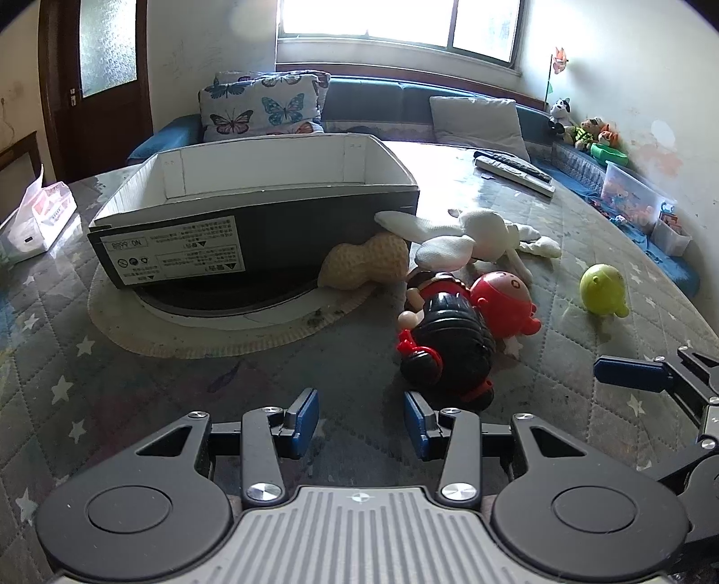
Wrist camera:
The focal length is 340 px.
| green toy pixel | (602, 290) |
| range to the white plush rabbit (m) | 0.265 |
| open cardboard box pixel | (252, 211) |
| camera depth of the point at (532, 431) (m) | 0.085 |
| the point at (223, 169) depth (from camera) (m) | 0.367 |
